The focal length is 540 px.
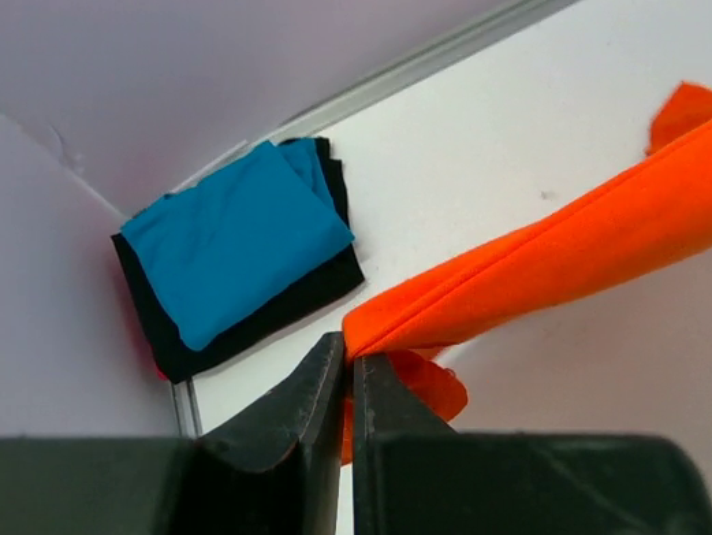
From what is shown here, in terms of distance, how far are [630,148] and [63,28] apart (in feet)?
2.125

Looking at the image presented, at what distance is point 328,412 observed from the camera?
0.330ft

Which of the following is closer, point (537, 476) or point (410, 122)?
point (537, 476)

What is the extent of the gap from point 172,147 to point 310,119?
7.84 inches

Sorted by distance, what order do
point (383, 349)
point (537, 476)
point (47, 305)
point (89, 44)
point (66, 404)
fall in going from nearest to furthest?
point (537, 476)
point (383, 349)
point (66, 404)
point (47, 305)
point (89, 44)

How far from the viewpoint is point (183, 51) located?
656 mm

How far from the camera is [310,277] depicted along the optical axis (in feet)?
2.015

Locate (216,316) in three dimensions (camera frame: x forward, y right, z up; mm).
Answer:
(596, -154, -55)

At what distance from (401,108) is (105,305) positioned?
1.534ft

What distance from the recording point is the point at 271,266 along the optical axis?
0.596m

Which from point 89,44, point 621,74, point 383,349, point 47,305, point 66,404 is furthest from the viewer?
point 621,74

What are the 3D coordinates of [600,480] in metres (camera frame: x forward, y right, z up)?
(0.031, 0.015, -0.013)

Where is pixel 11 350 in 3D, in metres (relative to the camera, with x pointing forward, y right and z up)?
(0.485, -0.312, -0.076)

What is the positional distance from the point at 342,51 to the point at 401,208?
0.240 m

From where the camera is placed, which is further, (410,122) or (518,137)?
(410,122)

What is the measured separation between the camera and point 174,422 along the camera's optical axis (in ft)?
2.203

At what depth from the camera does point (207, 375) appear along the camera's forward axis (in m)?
0.652

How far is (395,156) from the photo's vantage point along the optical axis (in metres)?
0.714

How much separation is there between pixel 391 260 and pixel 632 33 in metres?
0.434

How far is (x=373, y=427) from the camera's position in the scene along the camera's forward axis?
3.20 inches

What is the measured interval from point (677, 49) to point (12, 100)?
802 millimetres

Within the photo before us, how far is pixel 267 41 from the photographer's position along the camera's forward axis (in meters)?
0.684

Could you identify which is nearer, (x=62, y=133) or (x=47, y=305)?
(x=47, y=305)
